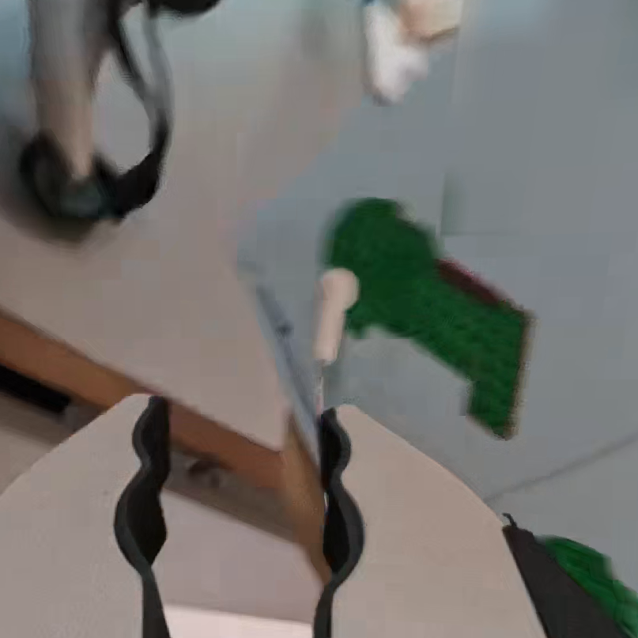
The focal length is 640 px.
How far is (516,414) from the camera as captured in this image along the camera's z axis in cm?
13.6

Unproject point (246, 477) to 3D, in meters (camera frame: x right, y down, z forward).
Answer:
(-0.040, 0.090, 0.344)

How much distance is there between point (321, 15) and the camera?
2.356 ft

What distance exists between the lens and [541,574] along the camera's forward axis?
0.084 metres

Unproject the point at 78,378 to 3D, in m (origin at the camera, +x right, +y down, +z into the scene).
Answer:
(-0.110, 0.029, 0.283)

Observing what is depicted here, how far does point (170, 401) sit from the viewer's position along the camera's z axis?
297 mm

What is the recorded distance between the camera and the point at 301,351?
156mm

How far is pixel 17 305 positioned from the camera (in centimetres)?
26.2

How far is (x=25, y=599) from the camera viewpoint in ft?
0.230

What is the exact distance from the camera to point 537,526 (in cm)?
12.9

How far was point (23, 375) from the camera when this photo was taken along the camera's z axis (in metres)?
0.299
